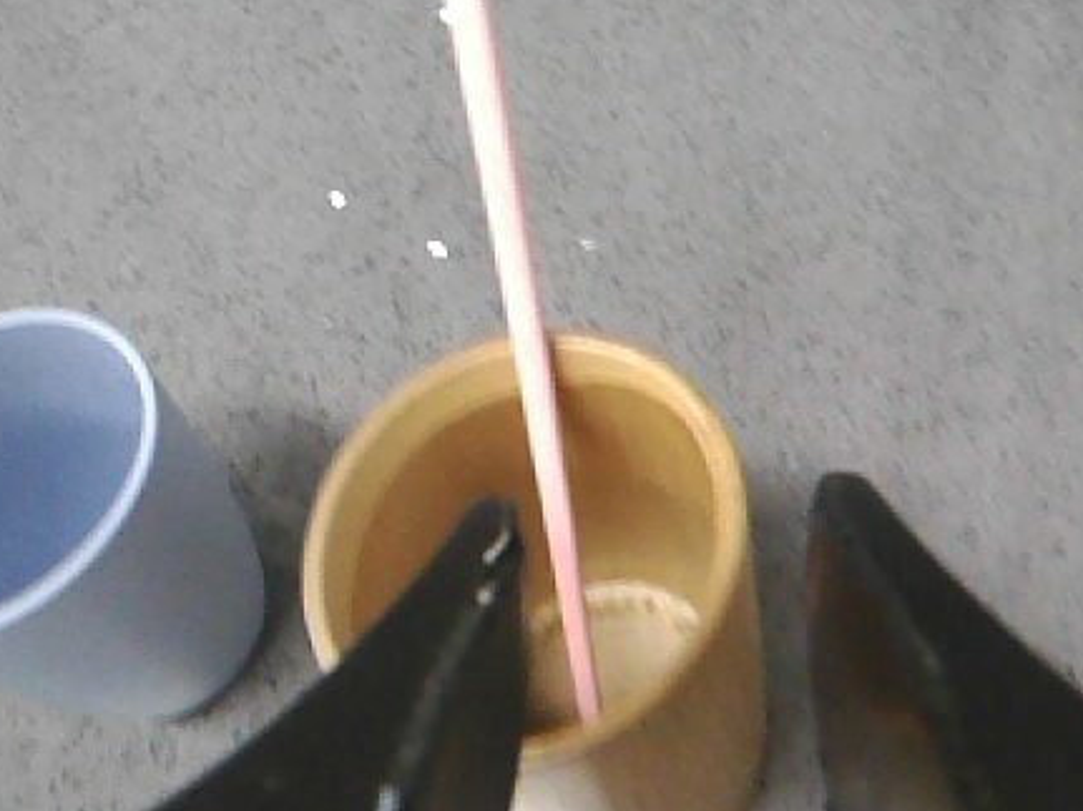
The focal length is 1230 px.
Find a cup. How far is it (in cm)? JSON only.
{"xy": [48, 591], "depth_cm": 25.3}
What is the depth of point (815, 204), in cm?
42.5
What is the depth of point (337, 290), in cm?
42.1
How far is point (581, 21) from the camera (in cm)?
48.8
